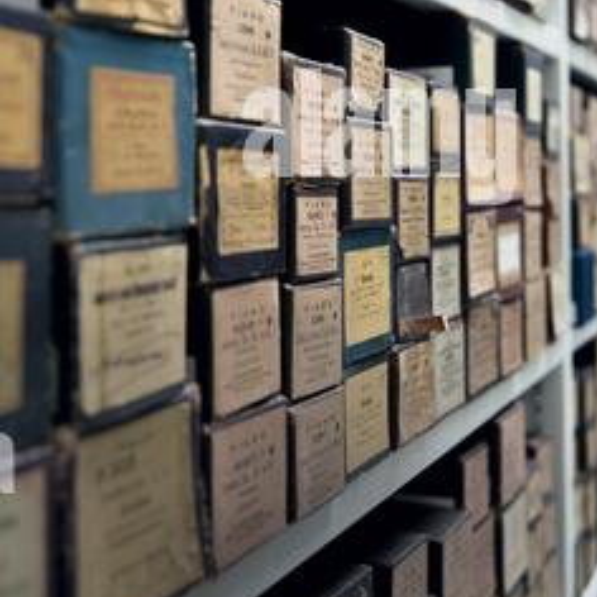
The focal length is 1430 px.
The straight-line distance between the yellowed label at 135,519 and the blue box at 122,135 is 4.9 inches.
